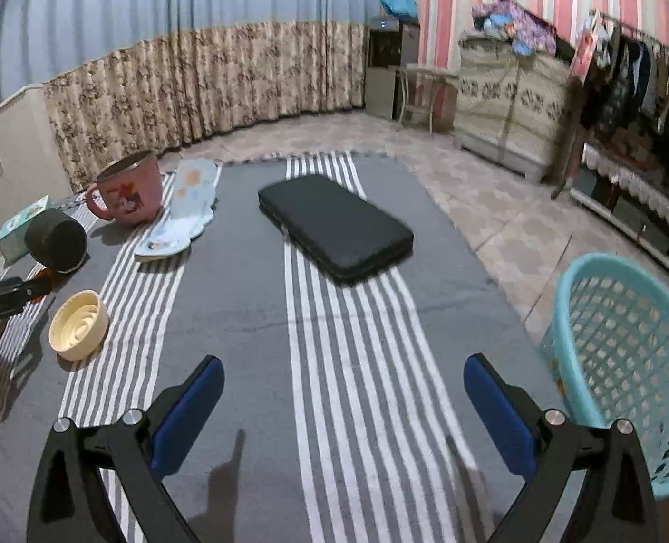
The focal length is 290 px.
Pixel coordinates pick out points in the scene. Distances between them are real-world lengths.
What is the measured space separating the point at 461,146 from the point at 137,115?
7.908ft

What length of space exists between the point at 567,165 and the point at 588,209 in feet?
1.095

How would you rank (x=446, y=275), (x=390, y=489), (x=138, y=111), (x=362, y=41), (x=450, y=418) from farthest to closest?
(x=362, y=41), (x=138, y=111), (x=446, y=275), (x=450, y=418), (x=390, y=489)

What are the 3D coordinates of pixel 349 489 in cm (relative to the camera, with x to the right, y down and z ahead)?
(0.6, 10.3, 11.0)

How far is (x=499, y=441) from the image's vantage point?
0.231 ft

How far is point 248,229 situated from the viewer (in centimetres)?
26.6

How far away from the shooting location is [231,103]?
201.1 cm

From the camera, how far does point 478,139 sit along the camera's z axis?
5.620ft

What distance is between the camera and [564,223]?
47.29 inches

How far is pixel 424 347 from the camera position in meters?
0.172

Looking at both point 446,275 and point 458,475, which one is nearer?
point 458,475

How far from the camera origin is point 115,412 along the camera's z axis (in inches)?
5.09

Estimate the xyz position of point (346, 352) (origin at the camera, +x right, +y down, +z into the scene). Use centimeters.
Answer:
(0.7, 4.9, 17.1)

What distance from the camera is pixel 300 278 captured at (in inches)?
8.58

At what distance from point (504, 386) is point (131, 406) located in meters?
0.195

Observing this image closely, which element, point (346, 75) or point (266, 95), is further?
point (346, 75)

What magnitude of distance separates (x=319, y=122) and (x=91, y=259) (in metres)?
2.427
